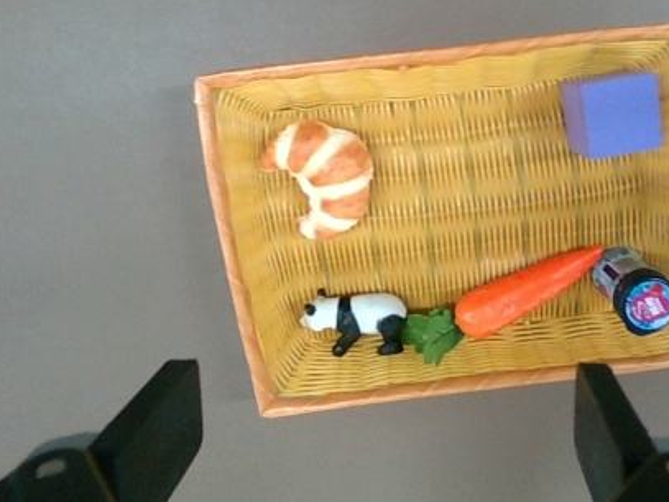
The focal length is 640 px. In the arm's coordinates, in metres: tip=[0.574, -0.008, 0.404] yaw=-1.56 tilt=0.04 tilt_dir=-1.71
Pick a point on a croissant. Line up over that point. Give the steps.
Croissant: pixel (329, 160)
Where the gripper would land: (398, 188)
Gap right in the image ≈ -0.055 m
Gap up in the image ≈ 0.031 m
Image right, in the arm's axes = (cos(yaw), sin(yaw)) = (cos(-1.56), sin(-1.56)) = (0.011, -1.000)
Image up, in the arm's axes = (-sin(yaw), cos(yaw)) = (1.000, 0.011)
Move = gap right * image right + gap up * image up = -0.055 * (0.011, -1.000) + 0.031 * (1.000, 0.011) = (0.030, 0.055) m
Goal = tip + move = (0.574, -0.008) + (0.030, 0.055) = (0.604, 0.047) m
Length of the move = sqrt(0.030^2 + 0.055^2) = 0.063 m
Lined up to begin with (within 0.02 m)? 0.063 >= 0.02, so no
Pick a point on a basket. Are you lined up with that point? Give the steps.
Basket: pixel (482, 193)
Where the gripper would land: (398, 188)
Gap right in the image ≈ 0.074 m
Gap up in the image ≈ -0.007 m
Image right, in the arm's axes = (cos(yaw), sin(yaw)) = (cos(-1.56), sin(-1.56)) = (0.011, -1.000)
Image up, in the arm's axes = (-sin(yaw), cos(yaw)) = (1.000, 0.011)
Move = gap right * image right + gap up * image up = 0.074 * (0.011, -1.000) + (-0.007) * (1.000, 0.011) = (-0.006, -0.074) m
Goal = tip + move = (0.574, -0.008) + (-0.006, -0.074) = (0.568, -0.082) m
Length of the move = sqrt((-0.006)^2 + (-0.074)^2) = 0.074 m
Lined up (within 0.02 m)? 0.074 >= 0.02, so no
